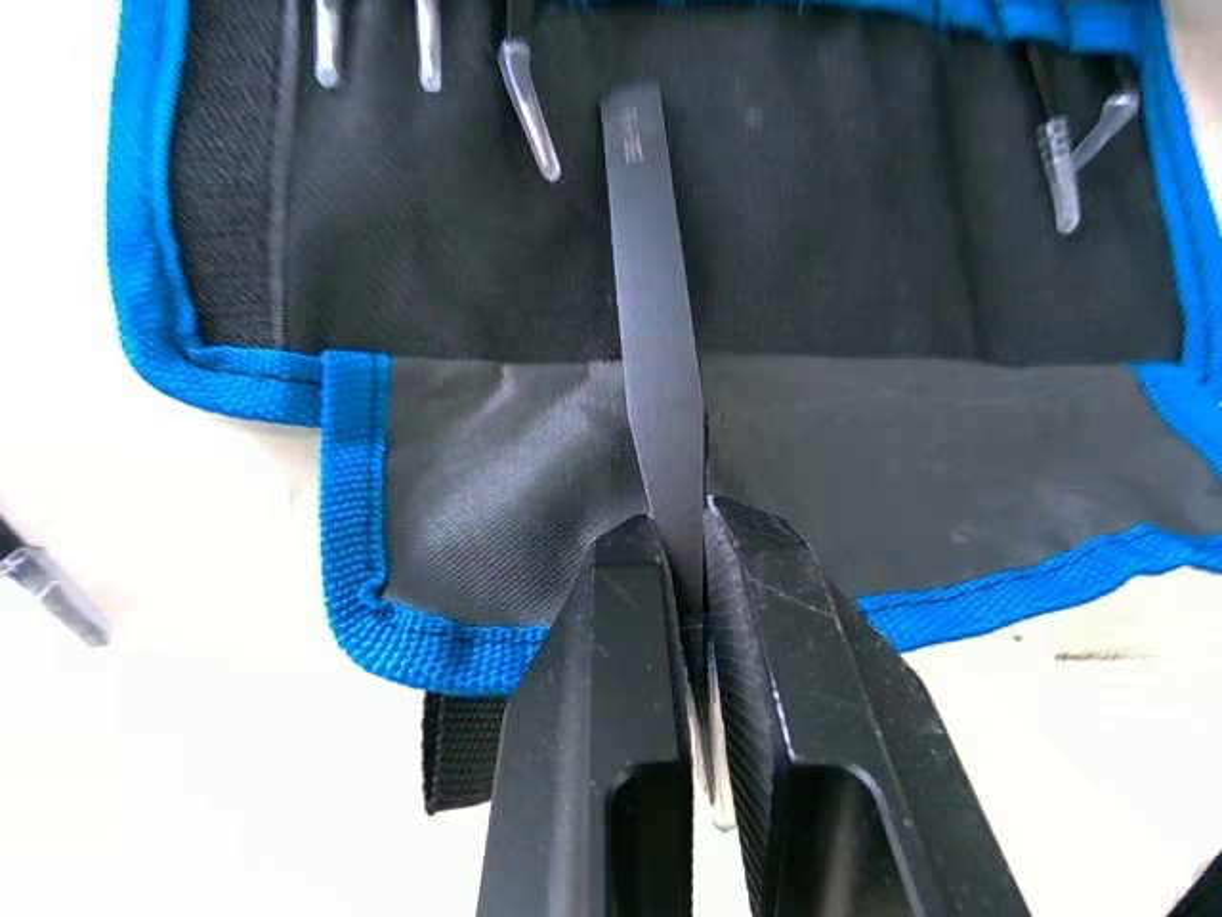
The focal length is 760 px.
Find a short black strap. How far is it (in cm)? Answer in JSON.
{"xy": [461, 726], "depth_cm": 11.0}
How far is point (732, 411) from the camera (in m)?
0.131
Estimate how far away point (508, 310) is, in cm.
12.3
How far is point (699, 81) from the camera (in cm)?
14.1
